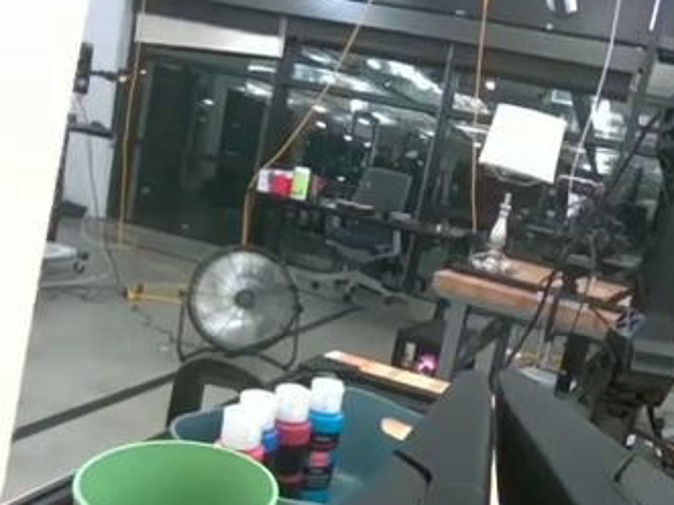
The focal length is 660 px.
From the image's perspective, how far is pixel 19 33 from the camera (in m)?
0.281

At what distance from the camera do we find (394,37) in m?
4.420

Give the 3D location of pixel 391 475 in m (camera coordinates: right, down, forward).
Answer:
(0.006, 0.023, 0.067)

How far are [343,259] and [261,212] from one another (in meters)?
0.669

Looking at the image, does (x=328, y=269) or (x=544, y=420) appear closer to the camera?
(x=544, y=420)

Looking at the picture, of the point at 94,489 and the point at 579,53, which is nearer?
the point at 94,489

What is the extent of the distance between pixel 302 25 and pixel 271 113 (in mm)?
622

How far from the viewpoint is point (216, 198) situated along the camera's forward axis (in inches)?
193.18

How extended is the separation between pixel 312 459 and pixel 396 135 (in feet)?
13.313

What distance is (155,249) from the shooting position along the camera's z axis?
5.011 metres

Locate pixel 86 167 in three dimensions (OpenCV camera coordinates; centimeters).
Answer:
(-174.3, -59.0, 504.2)

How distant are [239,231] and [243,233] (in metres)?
0.038

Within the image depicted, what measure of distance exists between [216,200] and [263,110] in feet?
2.356

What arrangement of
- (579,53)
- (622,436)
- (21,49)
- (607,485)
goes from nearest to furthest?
(607,485) < (21,49) < (622,436) < (579,53)

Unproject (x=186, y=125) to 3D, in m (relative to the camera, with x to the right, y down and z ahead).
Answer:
(-1.038, -0.893, 4.943)

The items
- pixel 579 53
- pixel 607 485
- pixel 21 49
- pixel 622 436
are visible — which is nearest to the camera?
pixel 607 485

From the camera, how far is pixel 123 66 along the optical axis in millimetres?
5009

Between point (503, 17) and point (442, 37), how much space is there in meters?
0.413

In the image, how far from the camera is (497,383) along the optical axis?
96 mm

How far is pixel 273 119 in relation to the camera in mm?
4731

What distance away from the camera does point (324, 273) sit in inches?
182.14

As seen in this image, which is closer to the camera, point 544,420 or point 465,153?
point 544,420

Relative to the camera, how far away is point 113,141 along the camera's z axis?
16.529 ft
